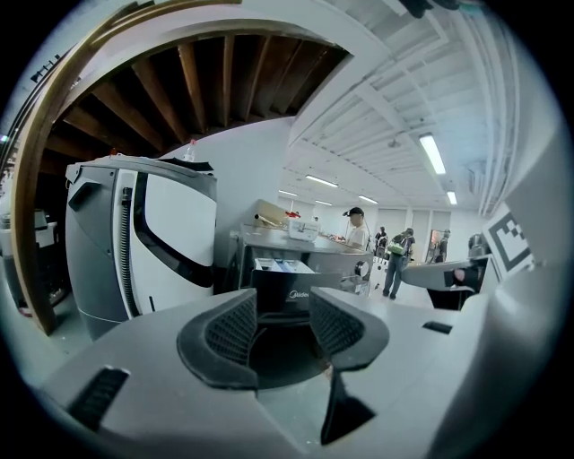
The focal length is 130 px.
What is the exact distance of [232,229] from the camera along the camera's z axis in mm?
1660

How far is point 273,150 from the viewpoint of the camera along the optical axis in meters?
1.71

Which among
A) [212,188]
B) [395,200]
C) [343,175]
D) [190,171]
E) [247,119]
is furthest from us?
[395,200]

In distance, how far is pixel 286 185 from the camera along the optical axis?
5.07 metres

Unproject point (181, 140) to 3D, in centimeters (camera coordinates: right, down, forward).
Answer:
(-112.4, -93.9, 108.4)

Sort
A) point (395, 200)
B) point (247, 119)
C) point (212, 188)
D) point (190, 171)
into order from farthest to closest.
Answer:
point (395, 200)
point (247, 119)
point (212, 188)
point (190, 171)

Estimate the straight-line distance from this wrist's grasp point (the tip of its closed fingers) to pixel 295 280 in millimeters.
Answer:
150

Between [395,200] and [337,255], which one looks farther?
[395,200]

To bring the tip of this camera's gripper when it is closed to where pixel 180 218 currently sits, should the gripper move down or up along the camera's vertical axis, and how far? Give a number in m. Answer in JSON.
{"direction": "up", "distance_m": 0.084}

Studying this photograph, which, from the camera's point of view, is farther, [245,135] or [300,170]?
[300,170]

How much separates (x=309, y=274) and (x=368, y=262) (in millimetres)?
431

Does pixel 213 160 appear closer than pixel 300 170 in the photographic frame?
Yes

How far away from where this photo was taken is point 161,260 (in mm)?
349

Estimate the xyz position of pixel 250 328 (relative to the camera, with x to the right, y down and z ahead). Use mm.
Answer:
(-27, 76, 86)

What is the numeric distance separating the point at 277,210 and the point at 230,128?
46.51 inches

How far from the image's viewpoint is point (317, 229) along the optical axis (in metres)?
0.63

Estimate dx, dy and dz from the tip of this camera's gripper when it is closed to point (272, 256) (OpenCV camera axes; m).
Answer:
(-0.050, 0.034, 0.285)

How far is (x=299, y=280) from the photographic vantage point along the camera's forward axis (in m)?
0.25

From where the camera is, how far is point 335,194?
209.72 inches

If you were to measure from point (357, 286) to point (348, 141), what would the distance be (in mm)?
2657

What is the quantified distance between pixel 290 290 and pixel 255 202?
1613mm

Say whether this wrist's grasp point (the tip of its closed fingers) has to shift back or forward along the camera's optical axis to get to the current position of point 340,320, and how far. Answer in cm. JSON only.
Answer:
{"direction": "back", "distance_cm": 4.2}

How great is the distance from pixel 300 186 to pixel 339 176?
1.52 metres

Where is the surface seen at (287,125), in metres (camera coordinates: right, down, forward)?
(0.016, -1.509, 1.709)

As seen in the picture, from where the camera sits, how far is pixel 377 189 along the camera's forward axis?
166.76 inches

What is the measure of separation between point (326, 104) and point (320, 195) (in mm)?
4348

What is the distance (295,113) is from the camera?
1617 mm
